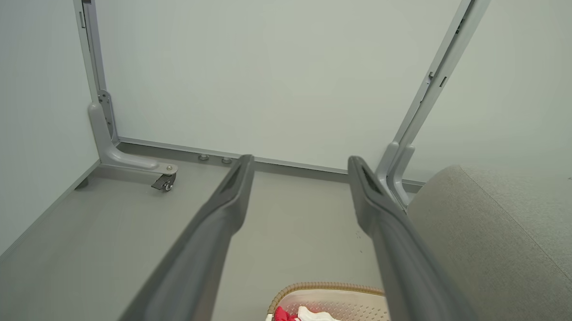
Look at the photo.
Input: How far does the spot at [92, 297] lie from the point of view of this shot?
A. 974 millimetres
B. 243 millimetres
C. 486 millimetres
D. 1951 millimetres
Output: C.
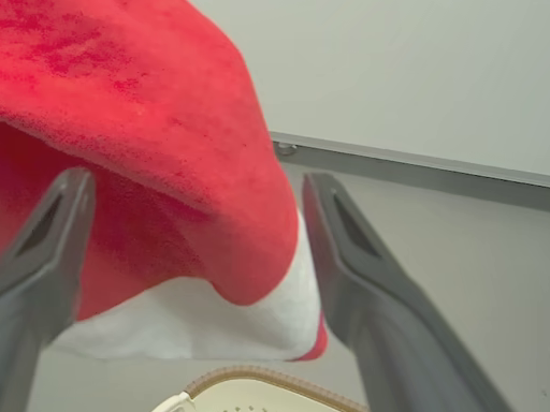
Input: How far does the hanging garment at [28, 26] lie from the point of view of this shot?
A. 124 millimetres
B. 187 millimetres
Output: A.
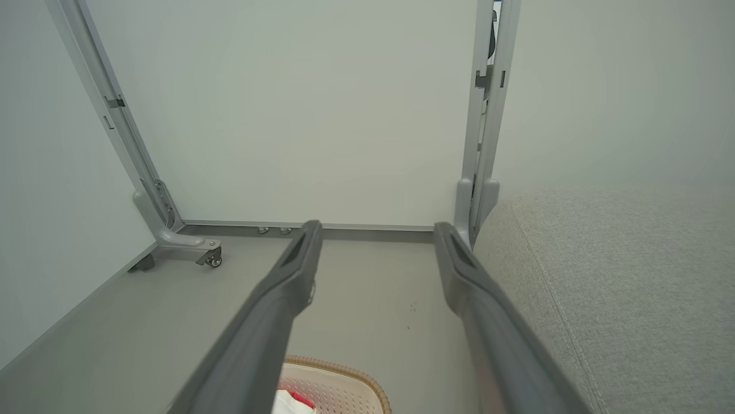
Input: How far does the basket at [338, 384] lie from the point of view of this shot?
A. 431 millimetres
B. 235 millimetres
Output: A.
